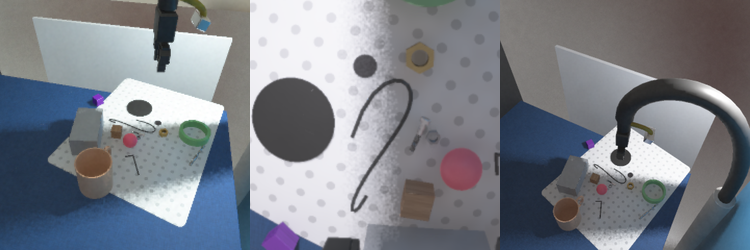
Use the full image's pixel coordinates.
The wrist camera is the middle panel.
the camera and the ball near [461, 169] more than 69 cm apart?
No
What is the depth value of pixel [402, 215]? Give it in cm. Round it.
34 cm
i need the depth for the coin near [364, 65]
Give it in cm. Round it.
32 cm
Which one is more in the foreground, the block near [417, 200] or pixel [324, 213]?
The block near [417, 200]
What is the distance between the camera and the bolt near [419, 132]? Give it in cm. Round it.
33 cm
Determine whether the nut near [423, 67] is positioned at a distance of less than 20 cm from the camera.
No
